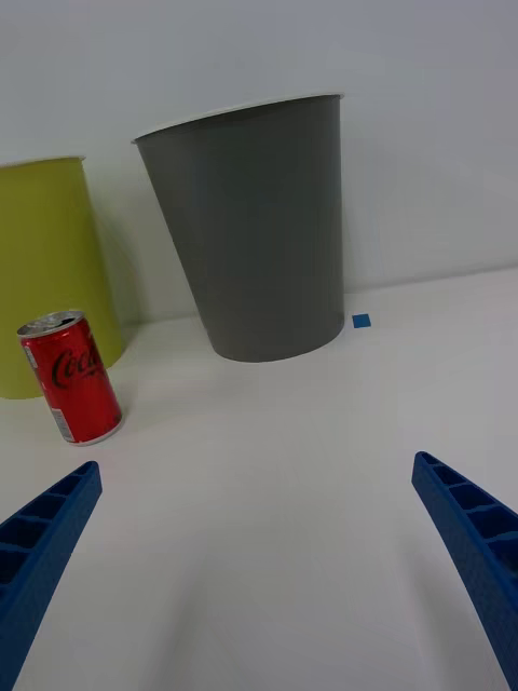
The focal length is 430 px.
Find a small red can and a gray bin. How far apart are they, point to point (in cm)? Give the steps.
Small red can: at (64, 356), depth ≈ 32.3 cm
Gray bin: at (256, 221), depth ≈ 37.2 cm
Gap across the image ≈ 18.8 cm
Depth gap = 37.2 − 32.3 = 4.9 cm
Distance = √(gap across the image² + depth gap²) = √(18.8² + 4.9²) = 19.4 cm
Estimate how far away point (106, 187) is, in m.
0.545
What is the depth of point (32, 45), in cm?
48.3
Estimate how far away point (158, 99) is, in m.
0.495
